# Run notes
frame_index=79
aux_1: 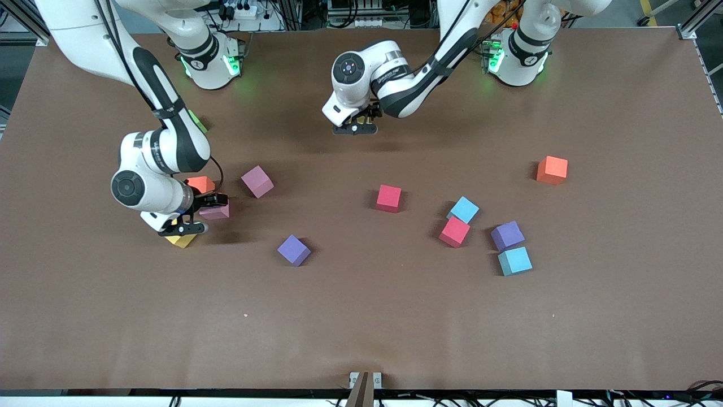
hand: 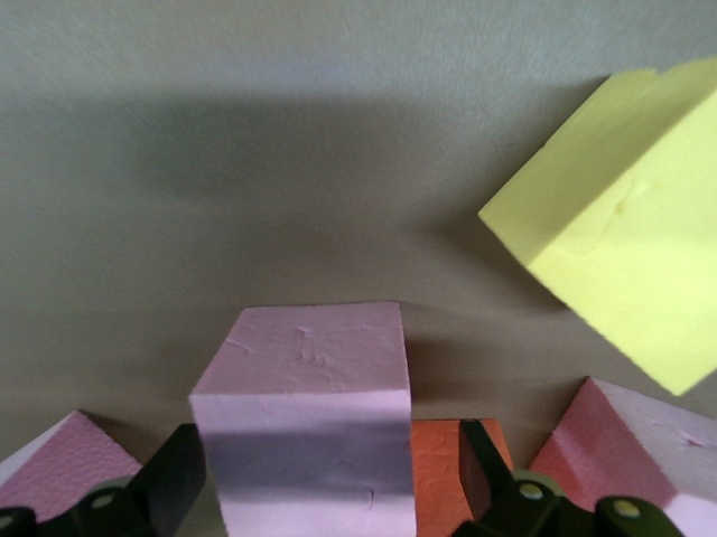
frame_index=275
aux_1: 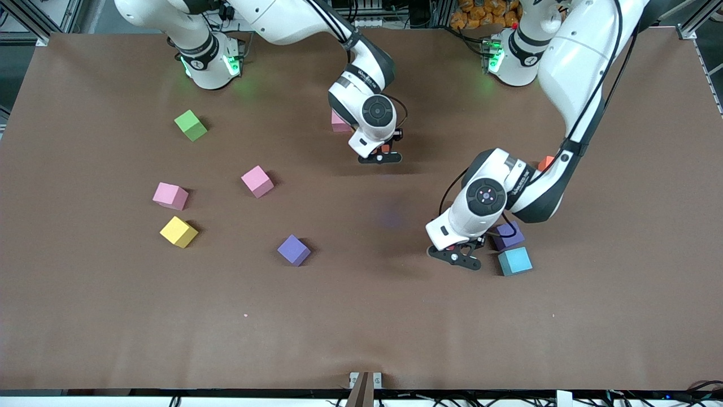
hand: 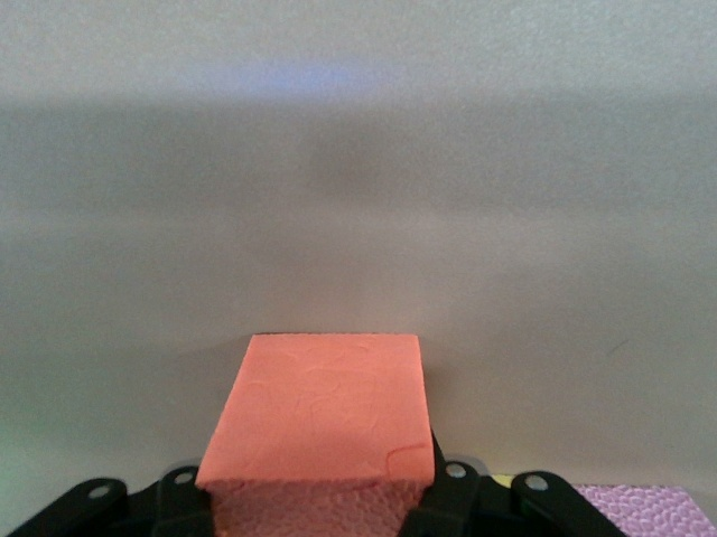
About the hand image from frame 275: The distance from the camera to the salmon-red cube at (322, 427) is 0.114 m.
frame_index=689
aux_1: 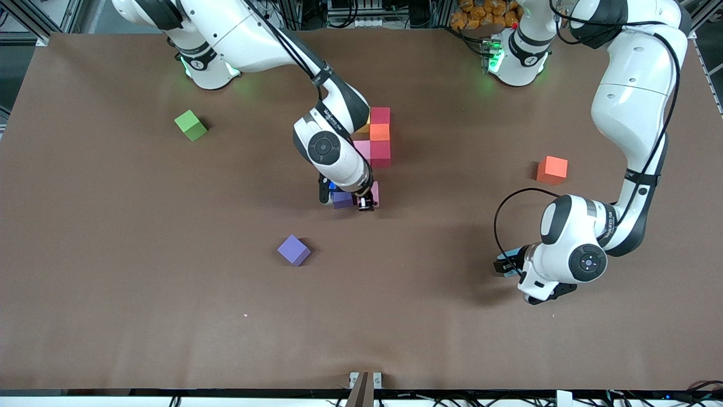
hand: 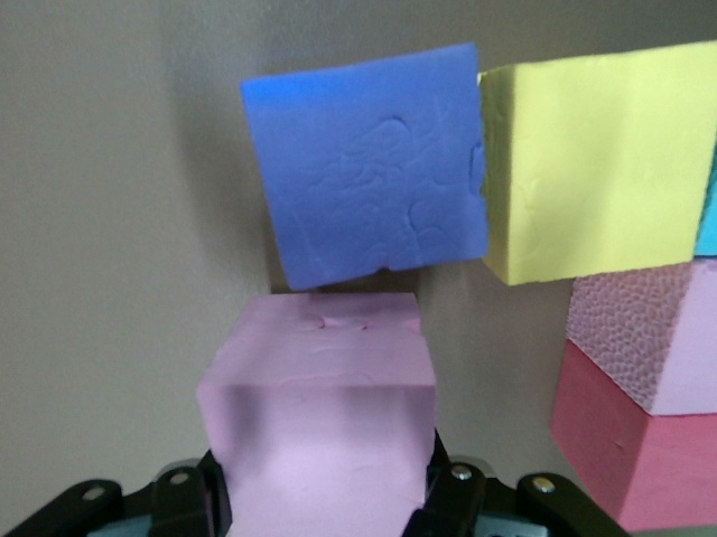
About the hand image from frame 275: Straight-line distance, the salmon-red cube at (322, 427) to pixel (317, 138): 0.082 m.
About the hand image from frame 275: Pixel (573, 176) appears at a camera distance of 0.130 m.
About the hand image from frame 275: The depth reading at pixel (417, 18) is 0.113 m.
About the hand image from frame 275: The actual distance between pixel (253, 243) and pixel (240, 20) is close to 0.065 m.
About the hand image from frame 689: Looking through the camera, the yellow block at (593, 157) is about 0.117 m away.
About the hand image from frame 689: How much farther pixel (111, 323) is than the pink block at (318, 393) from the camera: 0.081 m.
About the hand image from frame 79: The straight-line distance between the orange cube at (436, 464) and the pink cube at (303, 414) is 0.076 m.
